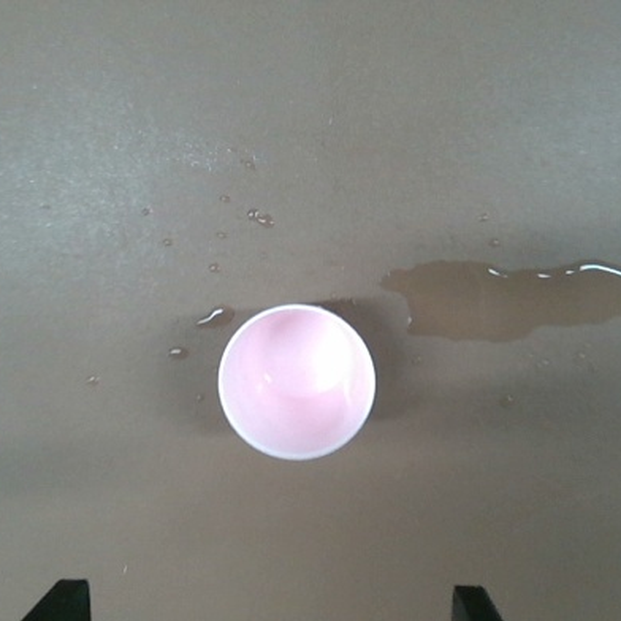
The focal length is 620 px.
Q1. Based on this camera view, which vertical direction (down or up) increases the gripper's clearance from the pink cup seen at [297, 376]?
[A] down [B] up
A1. [A] down

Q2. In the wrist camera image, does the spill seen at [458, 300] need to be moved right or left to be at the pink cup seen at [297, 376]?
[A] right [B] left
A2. [B] left

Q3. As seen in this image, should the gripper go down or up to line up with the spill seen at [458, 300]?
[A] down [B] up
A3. [B] up

